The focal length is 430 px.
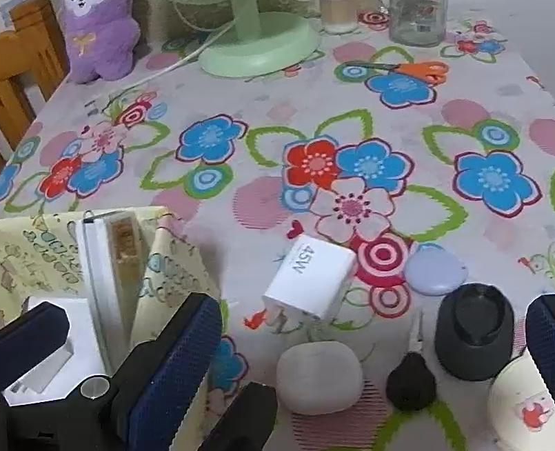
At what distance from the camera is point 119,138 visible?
472mm

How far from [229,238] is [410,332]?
0.535ft

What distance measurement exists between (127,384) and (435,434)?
0.208 meters

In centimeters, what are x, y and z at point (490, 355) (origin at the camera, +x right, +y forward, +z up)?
(13.2, 24.0, -8.8)

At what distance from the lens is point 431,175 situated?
35.4 centimetres

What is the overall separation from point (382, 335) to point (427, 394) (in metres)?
0.052

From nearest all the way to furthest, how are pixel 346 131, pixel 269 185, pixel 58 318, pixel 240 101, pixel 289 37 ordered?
pixel 58 318 < pixel 269 185 < pixel 346 131 < pixel 240 101 < pixel 289 37

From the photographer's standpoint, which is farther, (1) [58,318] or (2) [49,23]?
(2) [49,23]

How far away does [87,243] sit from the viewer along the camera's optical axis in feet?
0.689

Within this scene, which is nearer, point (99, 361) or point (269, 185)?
point (99, 361)

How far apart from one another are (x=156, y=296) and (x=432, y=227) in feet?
0.706

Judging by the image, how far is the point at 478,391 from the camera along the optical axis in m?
0.231

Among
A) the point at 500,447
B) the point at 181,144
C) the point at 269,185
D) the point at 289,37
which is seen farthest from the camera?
the point at 289,37

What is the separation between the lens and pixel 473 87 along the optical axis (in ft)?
1.413

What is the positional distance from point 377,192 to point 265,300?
14.0 centimetres

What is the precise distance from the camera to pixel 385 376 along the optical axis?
0.254 meters

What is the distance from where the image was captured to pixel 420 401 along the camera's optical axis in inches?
9.22

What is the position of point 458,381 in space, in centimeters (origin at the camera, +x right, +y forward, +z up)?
(10.9, 23.9, -10.2)

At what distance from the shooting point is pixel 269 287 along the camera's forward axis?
0.285 m

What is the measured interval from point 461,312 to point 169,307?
18.2 cm

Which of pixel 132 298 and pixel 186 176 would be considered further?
pixel 186 176

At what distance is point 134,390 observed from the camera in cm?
8.0

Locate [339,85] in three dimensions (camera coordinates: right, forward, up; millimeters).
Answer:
(69, 471, 162)
